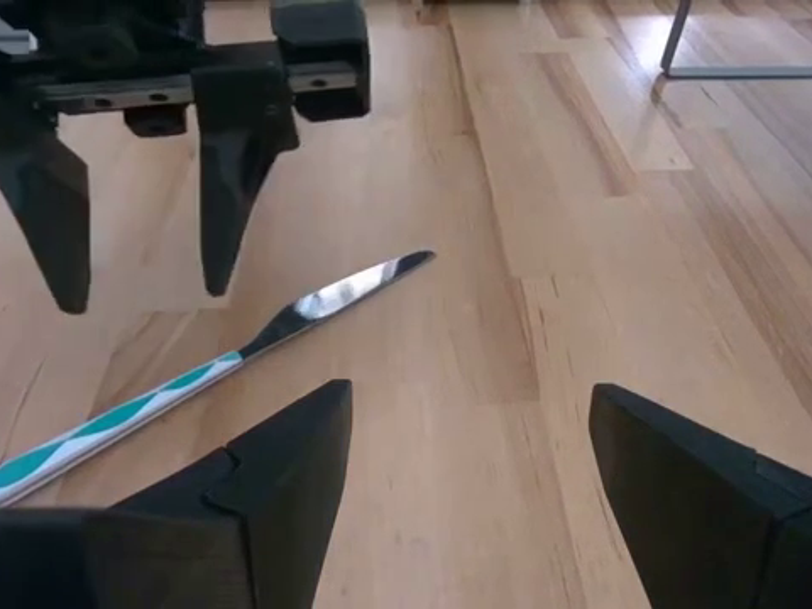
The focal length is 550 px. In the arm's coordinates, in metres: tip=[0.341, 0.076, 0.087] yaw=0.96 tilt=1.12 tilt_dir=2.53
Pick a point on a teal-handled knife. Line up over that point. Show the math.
Teal-handled knife: pixel (31, 471)
Going straight down, the gripper lands at: (461, 576)
Offset right in the image ≈ -0.155 m
Offset up in the image ≈ 0.032 m
Image right, in the arm's axes = (cos(yaw), sin(yaw)) = (cos(0.96), sin(0.96)) = (0.574, 0.819)
Image up, in the arm's axes = (-sin(yaw), cos(yaw)) = (-0.819, 0.574)
Move = offset right × image right + offset up × image up = -0.155 × (0.574, 0.819) + 0.032 × (-0.819, 0.574) = (-0.115, -0.109) m
Goal = tip + move = (0.341, 0.076) + (-0.115, -0.109) = (0.226, -0.033) m
Length of the move = √((-0.115)² + (-0.109)²) = 0.158 m
Lined up to begin with (within 0.02 m)? 0.158 ≥ 0.02, so no
